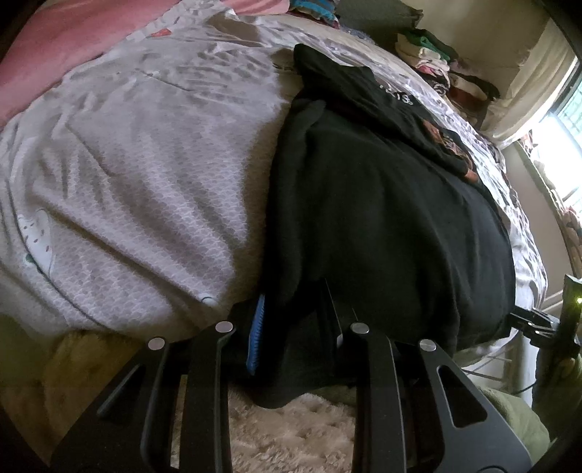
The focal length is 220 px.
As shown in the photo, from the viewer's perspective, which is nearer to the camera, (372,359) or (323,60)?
(372,359)

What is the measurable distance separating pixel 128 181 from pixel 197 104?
0.10 meters

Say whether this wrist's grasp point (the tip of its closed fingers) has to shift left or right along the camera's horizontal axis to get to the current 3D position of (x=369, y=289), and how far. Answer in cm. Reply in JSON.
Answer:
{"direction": "right", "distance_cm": 5.0}

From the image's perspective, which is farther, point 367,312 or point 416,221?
point 416,221

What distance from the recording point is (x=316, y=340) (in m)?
0.11

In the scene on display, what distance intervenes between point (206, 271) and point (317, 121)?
0.15 metres

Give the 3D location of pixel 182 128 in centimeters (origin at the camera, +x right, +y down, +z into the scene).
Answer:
(-7.9, -7.5, 13.7)

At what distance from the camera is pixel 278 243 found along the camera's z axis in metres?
0.11

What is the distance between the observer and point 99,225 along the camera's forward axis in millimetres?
90

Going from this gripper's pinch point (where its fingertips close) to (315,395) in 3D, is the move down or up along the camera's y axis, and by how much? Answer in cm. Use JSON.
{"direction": "down", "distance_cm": 7.0}

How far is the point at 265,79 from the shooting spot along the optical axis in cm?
22.2

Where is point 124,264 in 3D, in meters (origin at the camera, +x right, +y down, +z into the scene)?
(-0.086, 0.017, 0.092)

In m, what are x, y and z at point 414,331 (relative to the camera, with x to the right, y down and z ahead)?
(0.092, 0.073, 0.136)

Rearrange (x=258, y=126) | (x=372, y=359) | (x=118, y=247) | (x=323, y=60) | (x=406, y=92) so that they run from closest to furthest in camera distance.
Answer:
(x=372, y=359) → (x=118, y=247) → (x=258, y=126) → (x=323, y=60) → (x=406, y=92)

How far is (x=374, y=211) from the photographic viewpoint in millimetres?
153

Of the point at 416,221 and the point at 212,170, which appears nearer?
the point at 212,170

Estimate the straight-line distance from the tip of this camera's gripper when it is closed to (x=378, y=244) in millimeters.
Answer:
66

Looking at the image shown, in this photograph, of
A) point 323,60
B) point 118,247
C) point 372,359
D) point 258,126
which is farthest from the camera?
point 323,60

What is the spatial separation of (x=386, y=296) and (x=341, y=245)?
0.156 ft

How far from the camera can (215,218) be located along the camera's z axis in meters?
0.11

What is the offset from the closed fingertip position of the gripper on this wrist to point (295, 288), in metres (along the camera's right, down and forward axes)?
(0.003, -0.007, -0.022)

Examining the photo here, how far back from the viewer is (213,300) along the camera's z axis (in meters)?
0.10

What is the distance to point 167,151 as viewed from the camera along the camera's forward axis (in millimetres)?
123

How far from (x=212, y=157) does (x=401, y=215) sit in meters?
0.14

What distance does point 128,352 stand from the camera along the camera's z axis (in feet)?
0.27

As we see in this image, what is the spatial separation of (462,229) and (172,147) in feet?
0.95

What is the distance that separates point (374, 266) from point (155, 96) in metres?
0.24
